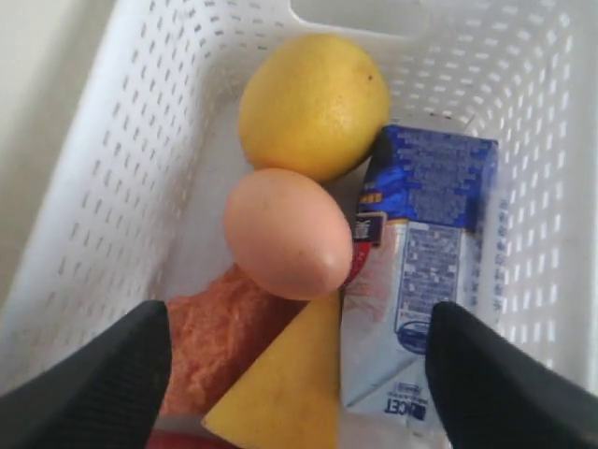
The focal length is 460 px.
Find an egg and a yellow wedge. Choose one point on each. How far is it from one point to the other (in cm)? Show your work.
Egg: at (288, 233), depth ≈ 16.0 cm
Yellow wedge: at (284, 383), depth ≈ 16.2 cm
Difference in the image plane ≈ 5.3 cm
Depth difference = 16.2 - 16.0 = 0.2 cm
Distance = √(difference in the image plane² + depth difference²) = √(5.3² + 0.2²) = 5.3 cm
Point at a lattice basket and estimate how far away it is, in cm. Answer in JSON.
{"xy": [84, 167], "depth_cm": 13.7}
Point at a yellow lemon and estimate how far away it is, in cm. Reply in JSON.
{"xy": [314, 104], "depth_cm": 17.0}
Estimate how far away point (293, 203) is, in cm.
16.0
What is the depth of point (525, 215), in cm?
14.9
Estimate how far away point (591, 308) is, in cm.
11.5
